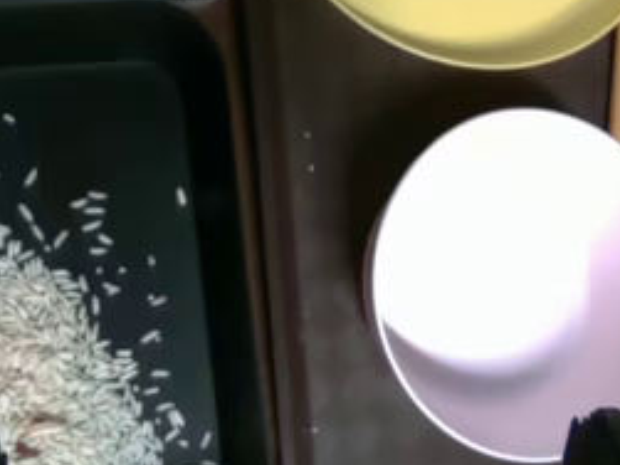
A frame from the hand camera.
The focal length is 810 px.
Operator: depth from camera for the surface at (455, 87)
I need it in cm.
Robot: 32.8 cm
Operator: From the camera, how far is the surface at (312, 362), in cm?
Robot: 30.7 cm
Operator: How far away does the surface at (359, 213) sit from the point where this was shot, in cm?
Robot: 31.5 cm
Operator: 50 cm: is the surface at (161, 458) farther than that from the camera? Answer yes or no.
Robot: No
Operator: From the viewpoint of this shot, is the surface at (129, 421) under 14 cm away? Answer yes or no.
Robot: No
